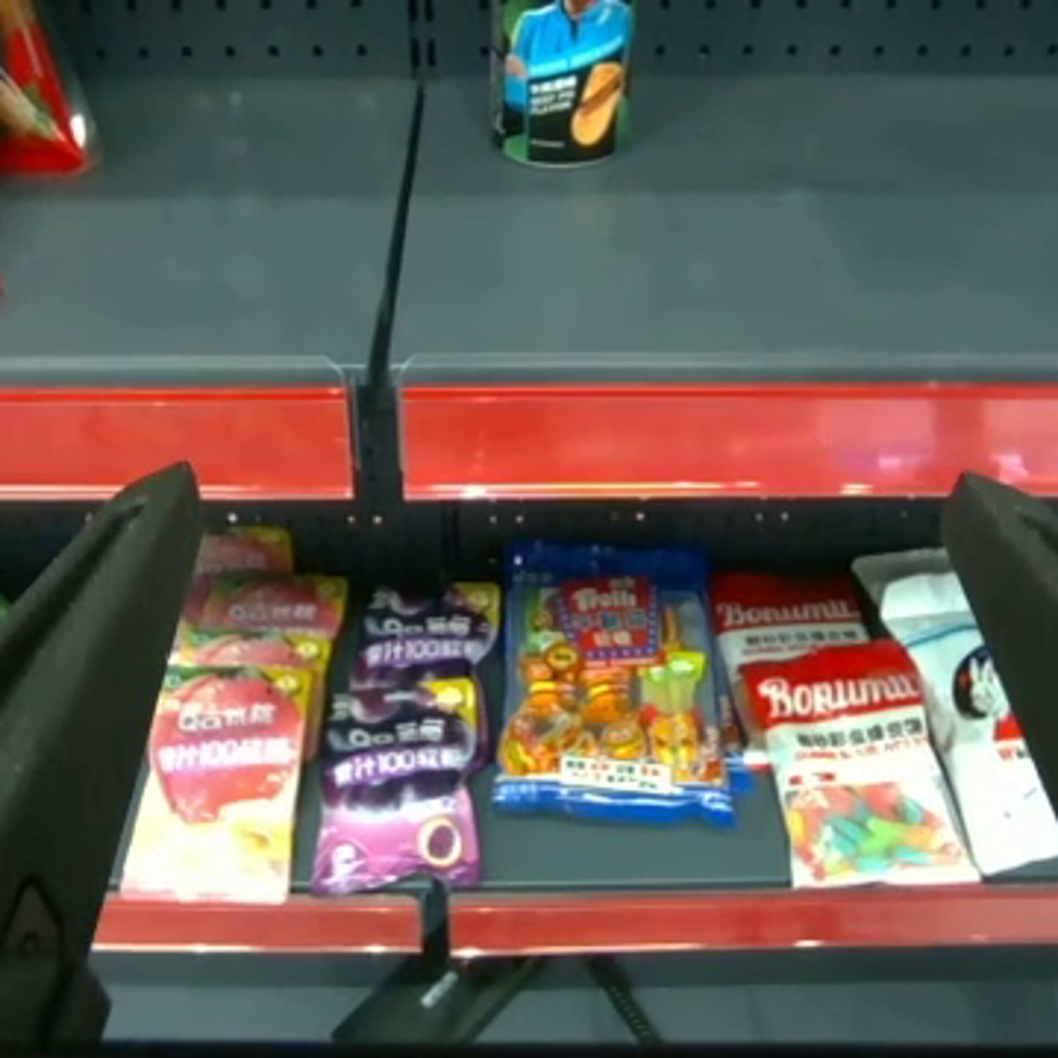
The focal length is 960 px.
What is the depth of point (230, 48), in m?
0.523
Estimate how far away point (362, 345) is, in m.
0.336
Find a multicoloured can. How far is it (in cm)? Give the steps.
Position in the image: (577, 45)
Opposite edges: (492, 83), (627, 83)
Size in the image = 627 - 492 = 135 px
Real size ~ 6.2 cm
Distance = focal length * real size / size in the image = 960 * 6.2 / 135 = 44.1 cm
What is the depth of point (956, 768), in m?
0.642
